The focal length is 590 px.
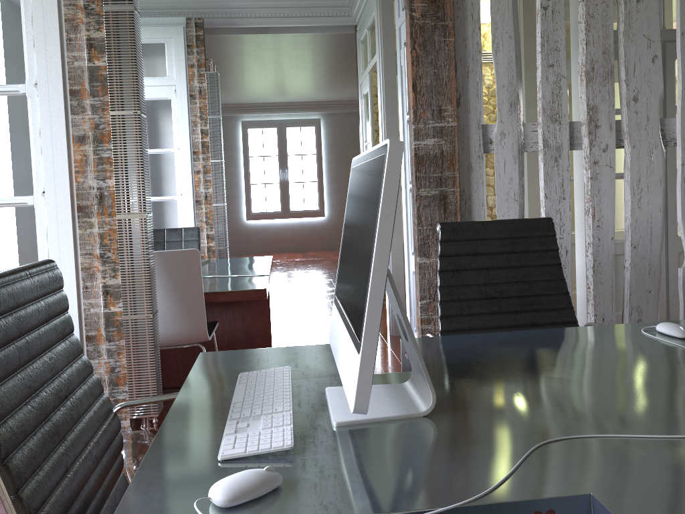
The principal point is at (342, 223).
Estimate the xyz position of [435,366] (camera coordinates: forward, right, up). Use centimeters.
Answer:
(136, 21, -33)

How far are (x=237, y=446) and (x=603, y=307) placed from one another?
199cm

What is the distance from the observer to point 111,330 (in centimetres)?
233

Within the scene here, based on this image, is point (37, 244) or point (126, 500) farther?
point (37, 244)

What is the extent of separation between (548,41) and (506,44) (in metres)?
0.17

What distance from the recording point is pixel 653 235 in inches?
97.9

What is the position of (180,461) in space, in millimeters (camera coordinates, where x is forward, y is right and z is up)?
(922, -253, -370)

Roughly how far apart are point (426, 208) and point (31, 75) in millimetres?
1614

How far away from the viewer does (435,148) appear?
2334mm

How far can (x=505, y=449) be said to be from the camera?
3.00ft

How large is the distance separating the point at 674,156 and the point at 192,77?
3.95 m

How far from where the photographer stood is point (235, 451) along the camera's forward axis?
3.04 ft

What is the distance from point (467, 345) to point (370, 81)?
13.2 ft

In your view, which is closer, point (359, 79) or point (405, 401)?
point (405, 401)

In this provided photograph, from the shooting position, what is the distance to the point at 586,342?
1509 mm

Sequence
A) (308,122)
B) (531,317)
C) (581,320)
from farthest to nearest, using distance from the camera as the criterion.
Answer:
(308,122), (581,320), (531,317)

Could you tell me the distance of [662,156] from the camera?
2474mm

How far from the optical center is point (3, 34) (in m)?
2.28

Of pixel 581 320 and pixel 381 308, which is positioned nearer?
pixel 381 308

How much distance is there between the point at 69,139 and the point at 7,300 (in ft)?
4.71

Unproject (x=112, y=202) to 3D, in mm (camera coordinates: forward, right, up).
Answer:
(2311, -896, 84)

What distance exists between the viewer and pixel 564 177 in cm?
244

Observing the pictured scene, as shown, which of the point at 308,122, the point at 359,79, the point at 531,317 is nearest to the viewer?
the point at 531,317
